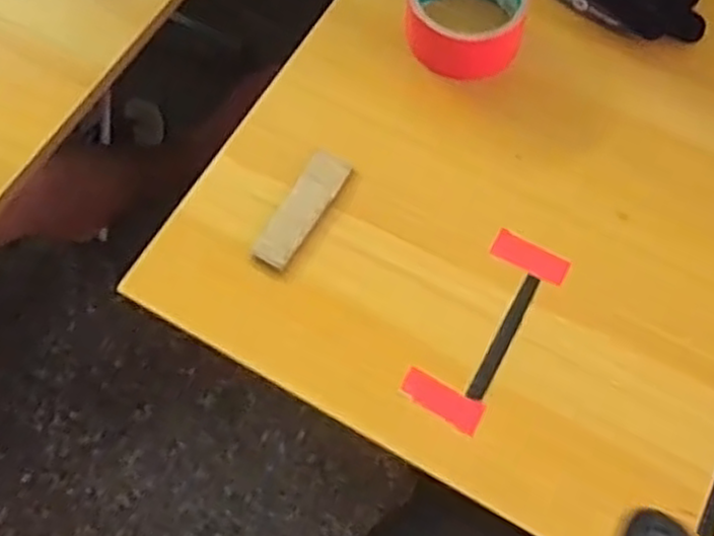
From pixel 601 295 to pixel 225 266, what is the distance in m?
0.235

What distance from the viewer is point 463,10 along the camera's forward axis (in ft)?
1.705

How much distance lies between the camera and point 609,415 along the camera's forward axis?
17.06 inches

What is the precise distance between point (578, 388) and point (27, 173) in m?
0.425

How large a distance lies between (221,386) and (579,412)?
659 mm

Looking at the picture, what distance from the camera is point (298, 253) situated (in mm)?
469

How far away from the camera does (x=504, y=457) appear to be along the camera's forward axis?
0.428m

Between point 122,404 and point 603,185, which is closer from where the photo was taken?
point 603,185

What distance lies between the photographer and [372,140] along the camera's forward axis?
488 millimetres

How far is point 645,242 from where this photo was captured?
0.461 m

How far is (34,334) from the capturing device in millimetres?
1061

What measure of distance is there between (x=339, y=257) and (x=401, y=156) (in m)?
0.081

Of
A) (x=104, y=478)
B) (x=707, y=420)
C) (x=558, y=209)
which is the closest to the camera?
(x=707, y=420)

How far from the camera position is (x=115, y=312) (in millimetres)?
1061

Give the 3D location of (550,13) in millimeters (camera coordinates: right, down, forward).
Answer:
(147, -193, 512)

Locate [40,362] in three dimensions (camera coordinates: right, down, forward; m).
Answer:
(-0.426, 0.115, 1.054)

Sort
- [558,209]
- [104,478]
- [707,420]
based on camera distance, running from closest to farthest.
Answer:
[707,420], [558,209], [104,478]

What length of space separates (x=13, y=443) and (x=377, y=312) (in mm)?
747

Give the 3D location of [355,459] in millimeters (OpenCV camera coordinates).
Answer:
(3, 236, 1000)

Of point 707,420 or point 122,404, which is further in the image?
point 122,404

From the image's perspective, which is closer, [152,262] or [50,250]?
[152,262]

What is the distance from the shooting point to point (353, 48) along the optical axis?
19.69 inches

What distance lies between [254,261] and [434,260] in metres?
0.114
